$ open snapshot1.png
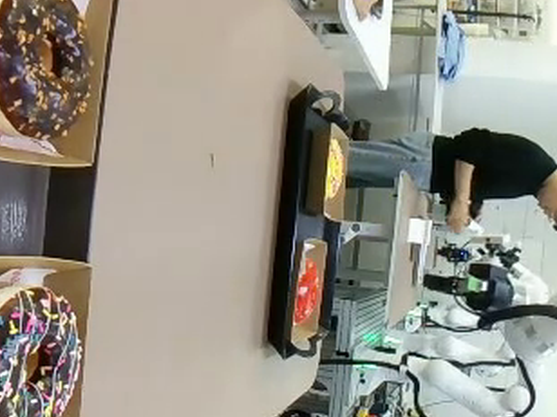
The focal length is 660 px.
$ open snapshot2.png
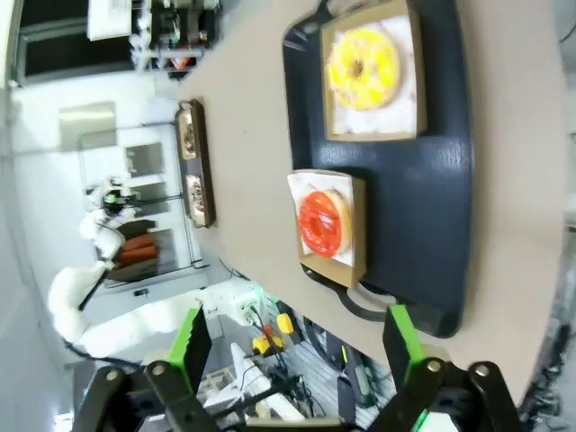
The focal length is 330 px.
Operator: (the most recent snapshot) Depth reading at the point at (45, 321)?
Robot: approx. 3407mm
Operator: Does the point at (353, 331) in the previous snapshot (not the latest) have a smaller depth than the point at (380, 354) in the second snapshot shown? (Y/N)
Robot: N
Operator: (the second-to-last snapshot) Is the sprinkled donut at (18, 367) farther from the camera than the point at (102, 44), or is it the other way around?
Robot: the point at (102, 44)
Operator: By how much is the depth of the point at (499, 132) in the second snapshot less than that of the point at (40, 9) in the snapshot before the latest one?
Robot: 92mm
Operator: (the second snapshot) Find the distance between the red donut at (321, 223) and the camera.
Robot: approx. 435mm
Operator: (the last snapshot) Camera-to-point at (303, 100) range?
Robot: approx. 461mm
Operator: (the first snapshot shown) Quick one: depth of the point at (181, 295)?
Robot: approx. 623mm
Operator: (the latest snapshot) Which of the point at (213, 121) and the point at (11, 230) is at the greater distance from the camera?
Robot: the point at (11, 230)
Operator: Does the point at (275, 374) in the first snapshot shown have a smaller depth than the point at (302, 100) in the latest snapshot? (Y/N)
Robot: N
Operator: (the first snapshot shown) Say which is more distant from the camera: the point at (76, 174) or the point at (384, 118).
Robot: the point at (384, 118)
